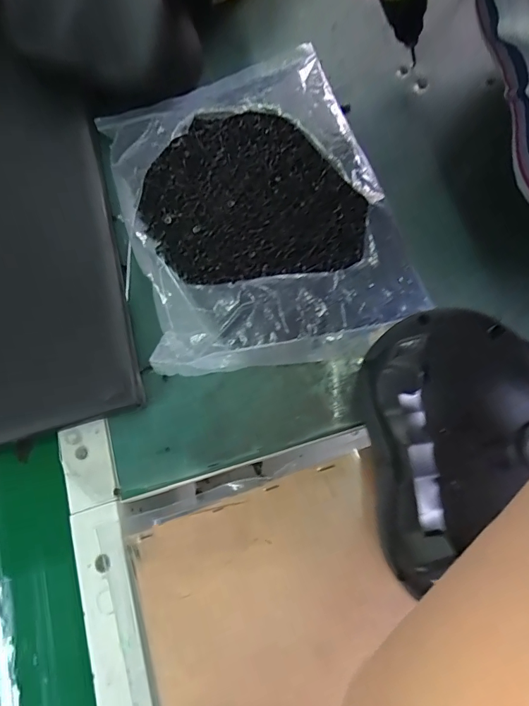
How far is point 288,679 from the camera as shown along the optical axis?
0.281 meters

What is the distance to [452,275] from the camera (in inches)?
13.47

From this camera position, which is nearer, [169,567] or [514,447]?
[514,447]

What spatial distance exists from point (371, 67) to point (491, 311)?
272 mm

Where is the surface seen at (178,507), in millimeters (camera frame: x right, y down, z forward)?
(-65, 117, 325)

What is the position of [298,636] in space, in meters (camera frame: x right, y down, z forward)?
(0.023, 0.193, 0.291)

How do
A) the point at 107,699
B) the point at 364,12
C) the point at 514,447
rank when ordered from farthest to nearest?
the point at 364,12 > the point at 107,699 > the point at 514,447

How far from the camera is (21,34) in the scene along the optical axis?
0.400 m

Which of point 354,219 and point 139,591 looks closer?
point 139,591

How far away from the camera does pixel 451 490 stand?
0.862 ft

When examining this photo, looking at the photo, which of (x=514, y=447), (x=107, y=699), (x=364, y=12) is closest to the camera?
(x=514, y=447)

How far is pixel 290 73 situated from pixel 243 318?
25.2 cm

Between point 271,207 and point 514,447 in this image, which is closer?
point 514,447

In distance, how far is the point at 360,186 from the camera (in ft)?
1.198

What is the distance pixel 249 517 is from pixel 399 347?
0.543 feet

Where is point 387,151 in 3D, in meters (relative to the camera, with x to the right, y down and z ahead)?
(0.114, -0.186, 0.394)

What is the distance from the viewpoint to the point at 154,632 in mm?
302

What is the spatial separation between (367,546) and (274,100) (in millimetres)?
389

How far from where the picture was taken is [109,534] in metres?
0.327

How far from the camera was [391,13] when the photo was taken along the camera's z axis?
361 mm

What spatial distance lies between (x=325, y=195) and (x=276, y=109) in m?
0.102

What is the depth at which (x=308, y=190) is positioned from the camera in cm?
37.4

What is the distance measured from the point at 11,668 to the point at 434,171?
0.525m
